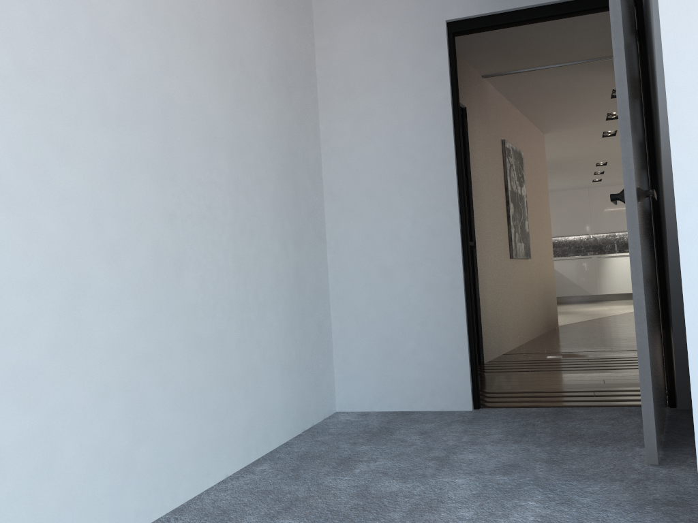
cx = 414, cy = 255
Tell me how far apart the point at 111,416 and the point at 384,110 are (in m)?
2.14

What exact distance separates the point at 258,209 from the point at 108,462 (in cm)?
125

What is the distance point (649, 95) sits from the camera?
9.80 feet

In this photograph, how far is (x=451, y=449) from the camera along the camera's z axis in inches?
97.1

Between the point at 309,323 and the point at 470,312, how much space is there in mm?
846

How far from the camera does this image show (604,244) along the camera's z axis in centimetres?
1348

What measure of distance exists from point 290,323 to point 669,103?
1.97 meters

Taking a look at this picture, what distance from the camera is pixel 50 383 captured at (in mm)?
1554

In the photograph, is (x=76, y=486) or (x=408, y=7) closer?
(x=76, y=486)

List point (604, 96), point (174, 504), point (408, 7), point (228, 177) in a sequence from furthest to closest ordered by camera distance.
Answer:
point (604, 96)
point (408, 7)
point (228, 177)
point (174, 504)

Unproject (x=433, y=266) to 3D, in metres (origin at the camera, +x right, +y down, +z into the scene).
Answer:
(0.10, 0.06, 3.22)

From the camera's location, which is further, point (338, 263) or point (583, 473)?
point (338, 263)

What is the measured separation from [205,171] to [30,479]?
3.94ft

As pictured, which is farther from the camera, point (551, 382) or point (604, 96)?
point (604, 96)

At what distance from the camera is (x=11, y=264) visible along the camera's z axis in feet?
4.82

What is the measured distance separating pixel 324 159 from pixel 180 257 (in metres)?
1.44

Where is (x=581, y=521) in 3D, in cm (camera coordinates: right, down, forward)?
(46, 74, 167)

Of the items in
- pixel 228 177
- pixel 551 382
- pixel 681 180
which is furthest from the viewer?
pixel 551 382

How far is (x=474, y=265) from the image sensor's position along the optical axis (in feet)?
16.0

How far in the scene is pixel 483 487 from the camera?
1.99 metres

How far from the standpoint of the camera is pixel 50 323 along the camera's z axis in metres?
1.57

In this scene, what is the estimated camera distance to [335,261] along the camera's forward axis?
3366mm

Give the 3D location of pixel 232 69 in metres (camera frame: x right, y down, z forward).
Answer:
(-0.77, -0.79, 2.54)
